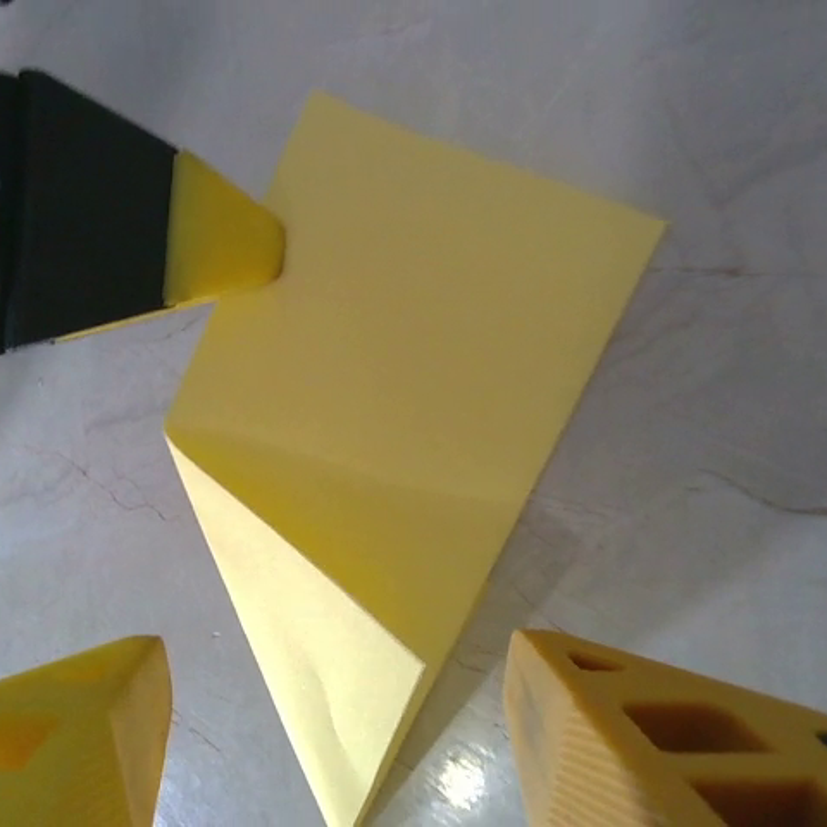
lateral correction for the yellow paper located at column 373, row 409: right
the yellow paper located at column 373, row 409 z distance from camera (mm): 190
